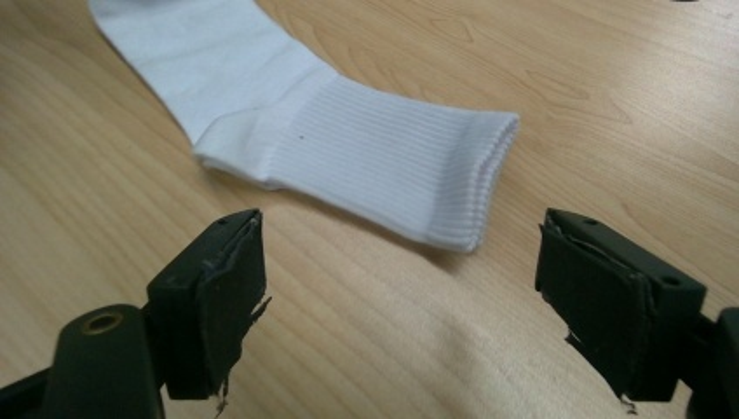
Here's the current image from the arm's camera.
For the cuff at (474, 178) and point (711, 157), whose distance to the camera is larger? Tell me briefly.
Comparing the cuff at (474, 178) with point (711, 157), the object at greater depth is point (711, 157).
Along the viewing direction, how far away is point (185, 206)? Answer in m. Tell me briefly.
Point (185, 206) is at a depth of 0.185 m.
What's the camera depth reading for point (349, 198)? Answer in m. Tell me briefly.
The distance from the camera to point (349, 198) is 0.174 m.
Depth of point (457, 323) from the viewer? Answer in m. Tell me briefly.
The range from the camera to point (457, 323) is 0.156 m.
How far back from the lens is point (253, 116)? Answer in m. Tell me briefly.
From where the picture was taken, point (253, 116) is about 0.188 m away.
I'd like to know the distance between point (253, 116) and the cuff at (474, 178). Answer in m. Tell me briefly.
The distance separating point (253, 116) and the cuff at (474, 178) is roughly 0.111 m.
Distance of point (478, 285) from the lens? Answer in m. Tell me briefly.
From the lens, point (478, 285) is about 0.163 m away.
